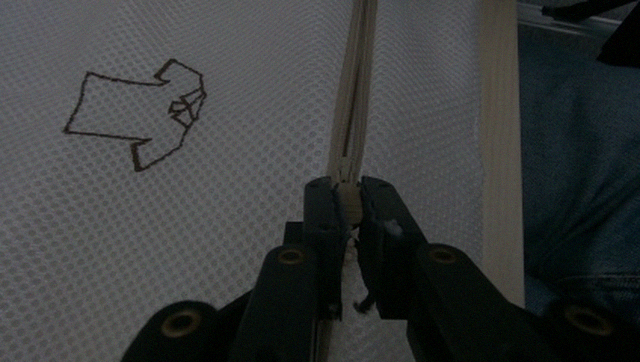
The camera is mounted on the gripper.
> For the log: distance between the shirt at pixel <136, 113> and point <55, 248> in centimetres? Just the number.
7.0
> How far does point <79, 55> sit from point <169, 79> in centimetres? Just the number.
5.1
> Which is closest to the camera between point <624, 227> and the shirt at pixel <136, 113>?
shirt at pixel <136, 113>
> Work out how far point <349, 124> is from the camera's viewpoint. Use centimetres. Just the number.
14.8
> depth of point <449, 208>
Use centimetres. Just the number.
15.0
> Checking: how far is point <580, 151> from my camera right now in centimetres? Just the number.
22.8
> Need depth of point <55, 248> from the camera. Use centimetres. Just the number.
13.7
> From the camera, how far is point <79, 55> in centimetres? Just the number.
17.1
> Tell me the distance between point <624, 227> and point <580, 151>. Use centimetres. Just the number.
5.5
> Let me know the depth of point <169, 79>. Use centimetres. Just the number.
17.0
